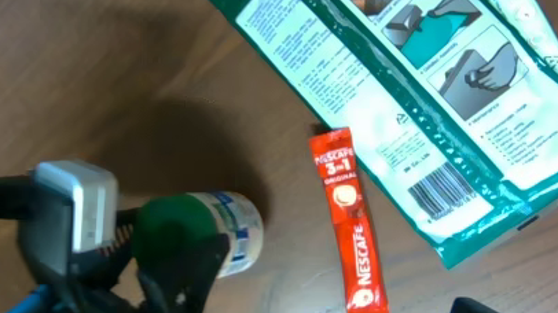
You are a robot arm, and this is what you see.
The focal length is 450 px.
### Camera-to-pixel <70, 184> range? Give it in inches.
8.1

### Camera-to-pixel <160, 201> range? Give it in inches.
11.8

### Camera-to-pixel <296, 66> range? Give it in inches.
14.4

